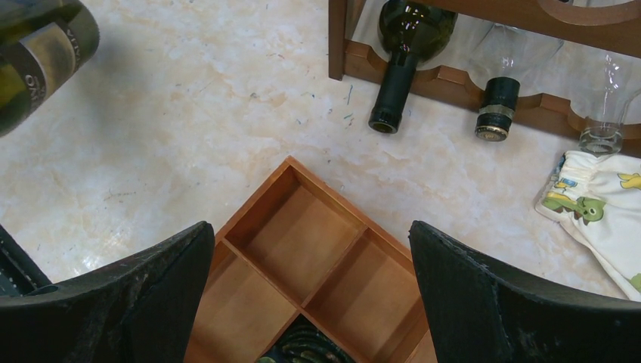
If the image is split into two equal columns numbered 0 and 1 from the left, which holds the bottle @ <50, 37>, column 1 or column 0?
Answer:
column 0
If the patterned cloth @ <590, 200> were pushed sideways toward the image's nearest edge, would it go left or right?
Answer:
right
